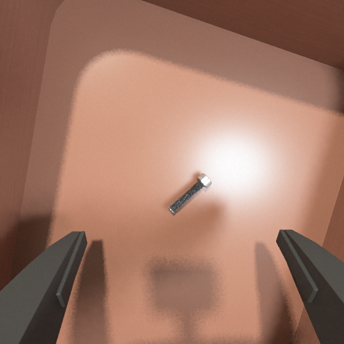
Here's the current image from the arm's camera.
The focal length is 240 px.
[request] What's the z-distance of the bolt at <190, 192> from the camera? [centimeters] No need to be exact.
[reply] 15 centimeters
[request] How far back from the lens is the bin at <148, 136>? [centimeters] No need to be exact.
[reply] 15 centimeters
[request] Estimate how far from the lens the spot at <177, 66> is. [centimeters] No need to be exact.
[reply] 15 centimeters
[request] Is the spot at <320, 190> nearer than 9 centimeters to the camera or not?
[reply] nope
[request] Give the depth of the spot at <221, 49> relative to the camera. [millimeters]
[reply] 151 millimeters
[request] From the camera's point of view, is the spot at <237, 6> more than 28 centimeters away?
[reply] nope
